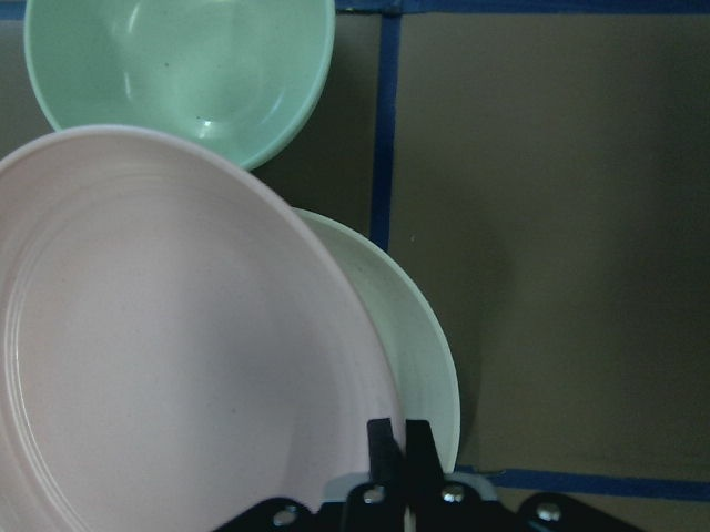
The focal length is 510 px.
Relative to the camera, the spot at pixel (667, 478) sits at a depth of 0.248 metres.
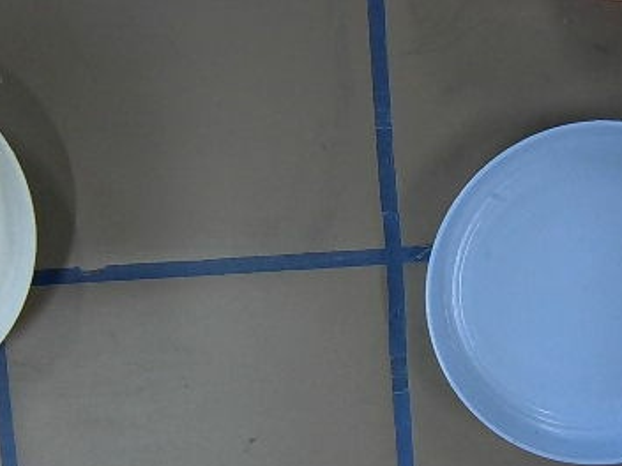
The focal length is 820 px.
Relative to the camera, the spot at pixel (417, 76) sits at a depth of 0.484 metres.
